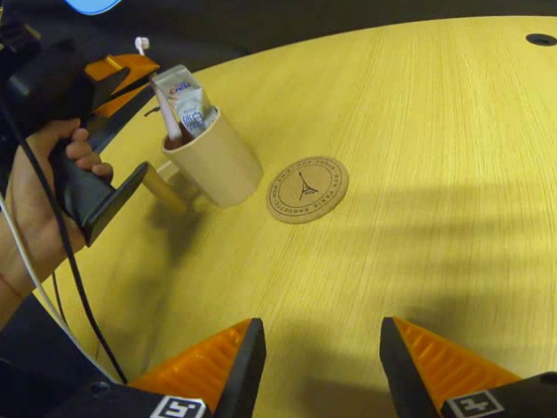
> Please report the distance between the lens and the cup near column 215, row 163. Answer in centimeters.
31.7 centimeters, roughly.
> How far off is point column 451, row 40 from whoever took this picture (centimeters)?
Close to 37.6 centimeters.
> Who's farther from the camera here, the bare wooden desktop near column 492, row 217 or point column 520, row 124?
It would be point column 520, row 124.
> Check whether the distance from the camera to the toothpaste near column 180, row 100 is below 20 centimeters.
no
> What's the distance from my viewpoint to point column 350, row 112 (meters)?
0.365 meters.
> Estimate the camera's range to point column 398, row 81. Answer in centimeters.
Depth: 36.3 centimeters.
